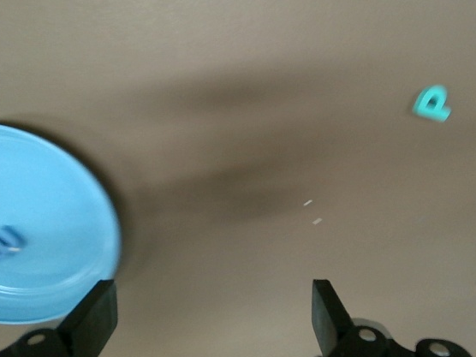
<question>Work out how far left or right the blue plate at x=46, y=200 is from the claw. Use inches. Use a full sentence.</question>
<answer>To line the gripper up with the blue plate at x=46, y=200, it needs to move 6.2in left.</answer>
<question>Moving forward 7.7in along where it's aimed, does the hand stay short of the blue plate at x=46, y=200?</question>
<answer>no</answer>
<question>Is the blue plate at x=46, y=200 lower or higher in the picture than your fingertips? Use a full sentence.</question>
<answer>In the picture, the blue plate at x=46, y=200 appears higher than the fingertips.</answer>
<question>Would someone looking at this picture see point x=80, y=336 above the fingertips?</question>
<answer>No.</answer>
